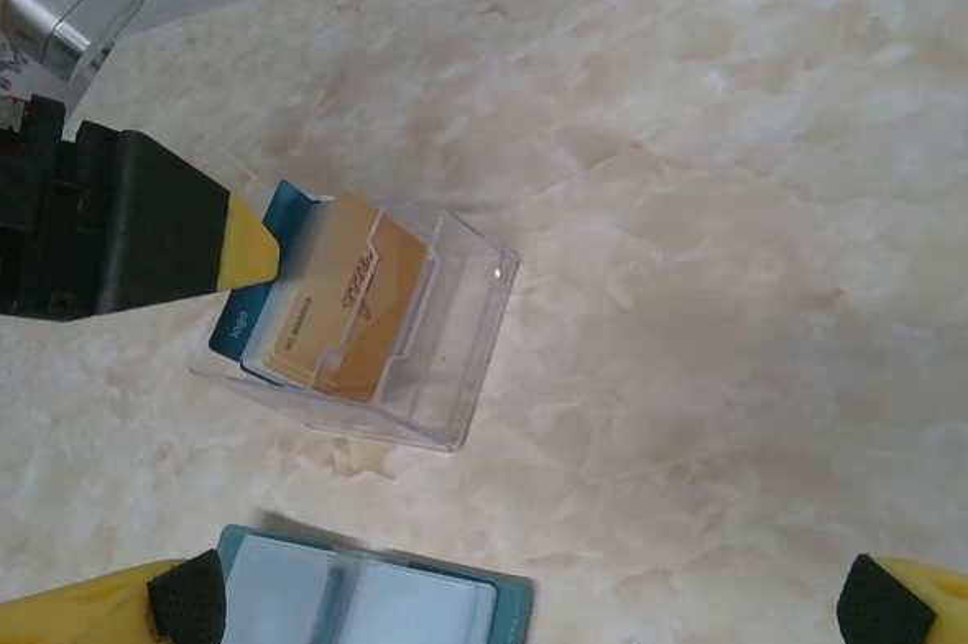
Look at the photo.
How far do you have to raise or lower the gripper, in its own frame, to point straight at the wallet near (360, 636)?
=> down: 15.1 centimeters
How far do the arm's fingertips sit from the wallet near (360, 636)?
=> 20.4 centimeters
